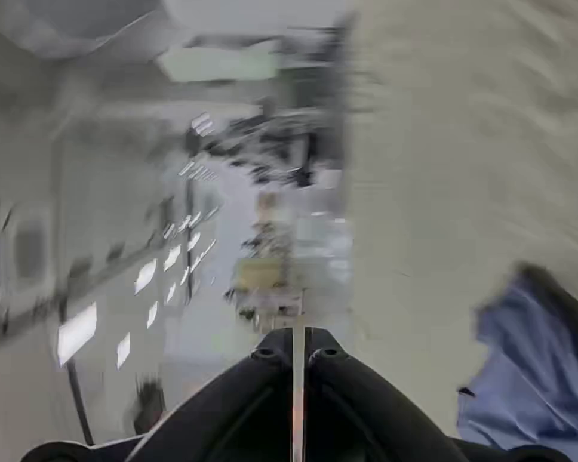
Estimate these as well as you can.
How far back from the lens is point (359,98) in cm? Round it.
Along the camera's viewing axis, point (359,98) is 99 cm out.
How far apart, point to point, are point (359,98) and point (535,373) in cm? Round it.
Point (535,373) lies at a distance from point (359,98) of about 90 cm.
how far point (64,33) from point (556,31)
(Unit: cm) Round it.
In the real scene, point (64,33) and point (556,31) are separated by 157 cm, point to point.
